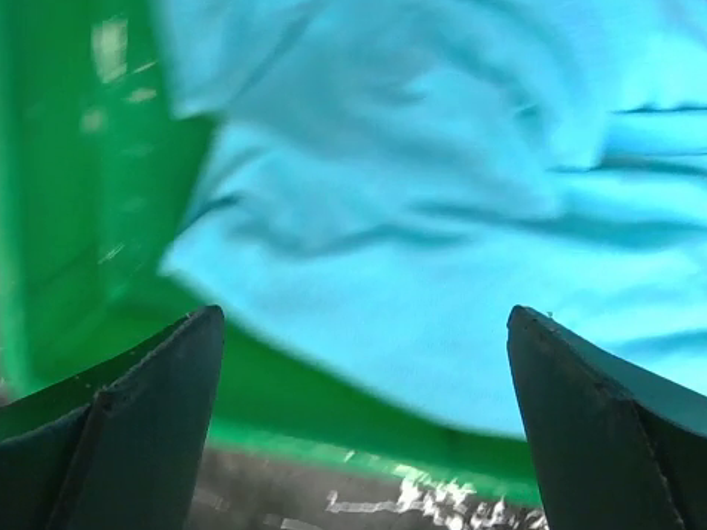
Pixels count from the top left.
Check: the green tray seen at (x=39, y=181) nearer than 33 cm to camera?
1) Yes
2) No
1

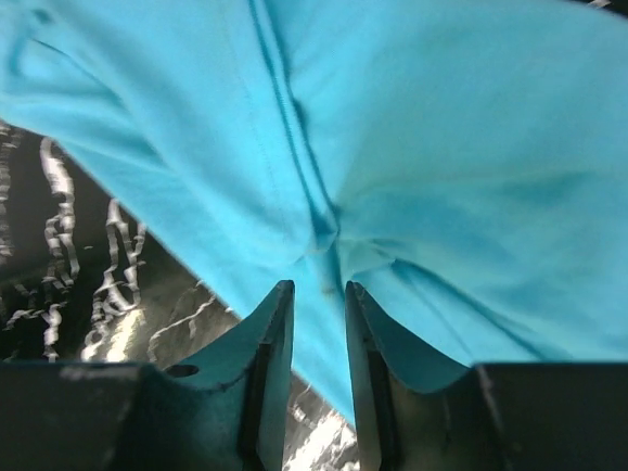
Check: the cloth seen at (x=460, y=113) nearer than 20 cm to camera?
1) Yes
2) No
1

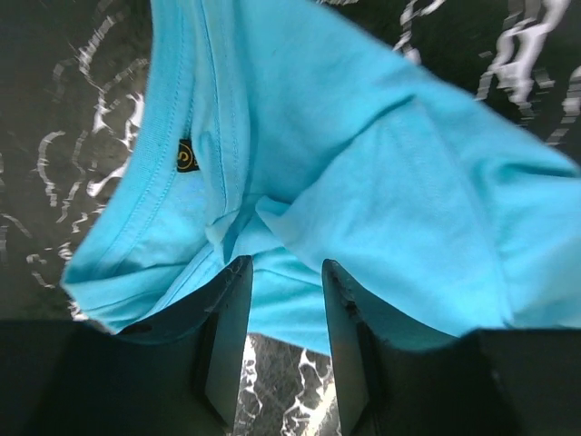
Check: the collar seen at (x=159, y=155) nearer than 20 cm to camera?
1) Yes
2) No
1

